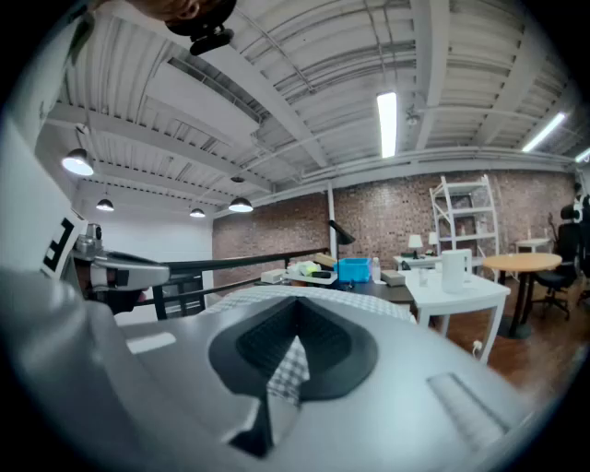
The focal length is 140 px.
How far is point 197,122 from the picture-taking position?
1385mm

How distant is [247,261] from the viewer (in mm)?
1225

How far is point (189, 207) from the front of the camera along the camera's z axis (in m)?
4.837

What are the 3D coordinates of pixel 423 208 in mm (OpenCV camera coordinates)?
(2476, -415, 2149)

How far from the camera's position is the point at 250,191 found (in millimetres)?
4742

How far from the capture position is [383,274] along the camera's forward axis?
965 mm

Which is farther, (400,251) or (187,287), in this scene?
(187,287)

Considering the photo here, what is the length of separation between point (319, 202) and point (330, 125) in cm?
176.8

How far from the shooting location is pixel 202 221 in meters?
5.606

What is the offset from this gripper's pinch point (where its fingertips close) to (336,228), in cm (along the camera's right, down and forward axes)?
(28.2, -6.6, 83.1)

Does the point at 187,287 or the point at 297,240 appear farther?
the point at 187,287

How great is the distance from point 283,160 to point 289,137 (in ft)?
1.668

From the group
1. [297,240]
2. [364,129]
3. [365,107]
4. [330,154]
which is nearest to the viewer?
[365,107]

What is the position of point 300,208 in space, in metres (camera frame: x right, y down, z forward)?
(0.081, -0.567, 3.669)

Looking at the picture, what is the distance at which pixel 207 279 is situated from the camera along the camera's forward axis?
18.922 feet

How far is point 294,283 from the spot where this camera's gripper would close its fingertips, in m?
0.952

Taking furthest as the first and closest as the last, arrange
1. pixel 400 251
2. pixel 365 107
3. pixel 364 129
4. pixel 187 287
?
pixel 187 287 > pixel 400 251 > pixel 364 129 > pixel 365 107

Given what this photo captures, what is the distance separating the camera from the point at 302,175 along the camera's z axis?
3.058 m

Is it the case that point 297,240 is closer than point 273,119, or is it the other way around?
point 273,119

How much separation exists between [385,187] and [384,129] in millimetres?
1554

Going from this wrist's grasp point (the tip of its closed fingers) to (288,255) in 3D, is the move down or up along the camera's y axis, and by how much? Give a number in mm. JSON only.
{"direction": "down", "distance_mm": 284}

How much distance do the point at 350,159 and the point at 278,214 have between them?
94.83 inches

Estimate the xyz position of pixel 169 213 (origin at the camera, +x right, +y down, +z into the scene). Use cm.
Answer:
(-500.3, -65.0, 428.7)

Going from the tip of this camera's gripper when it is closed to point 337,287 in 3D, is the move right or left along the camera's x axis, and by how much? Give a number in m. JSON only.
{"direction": "right", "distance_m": 0.289}

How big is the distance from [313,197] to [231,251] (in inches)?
151.58

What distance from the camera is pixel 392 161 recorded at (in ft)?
7.253

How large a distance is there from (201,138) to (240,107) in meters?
1.243
